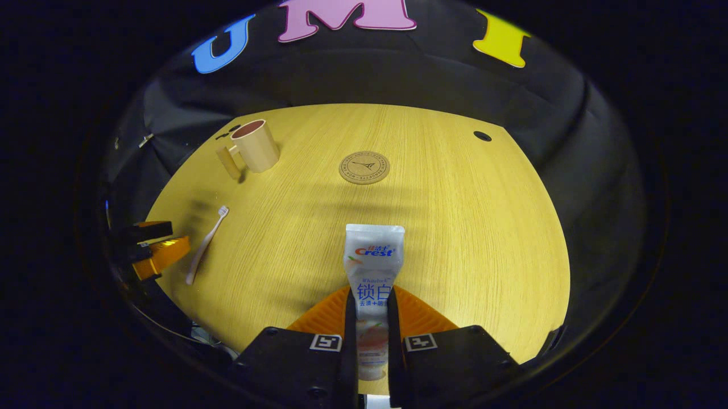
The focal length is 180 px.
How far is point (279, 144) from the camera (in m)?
0.398
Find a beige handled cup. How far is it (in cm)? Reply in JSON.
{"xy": [256, 146], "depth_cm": 28.3}
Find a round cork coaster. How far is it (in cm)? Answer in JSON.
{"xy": [364, 167], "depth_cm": 32.5}
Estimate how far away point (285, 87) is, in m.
0.450
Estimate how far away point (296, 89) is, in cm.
46.4
